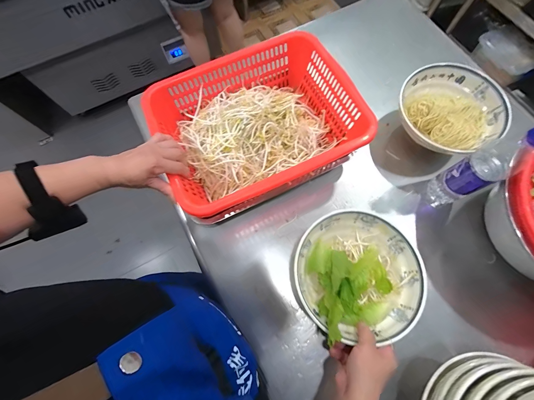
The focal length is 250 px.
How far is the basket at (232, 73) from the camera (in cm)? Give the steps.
Opposite edges: (168, 180), (366, 101)
True span ≈ 44.4 cm
Span in pixels = √((366 − 168)² + (180 − 101)²) = 213 px
Distance = focal length × true span / span in pixels = 250 × 44.4 / 213 = 52.1 cm
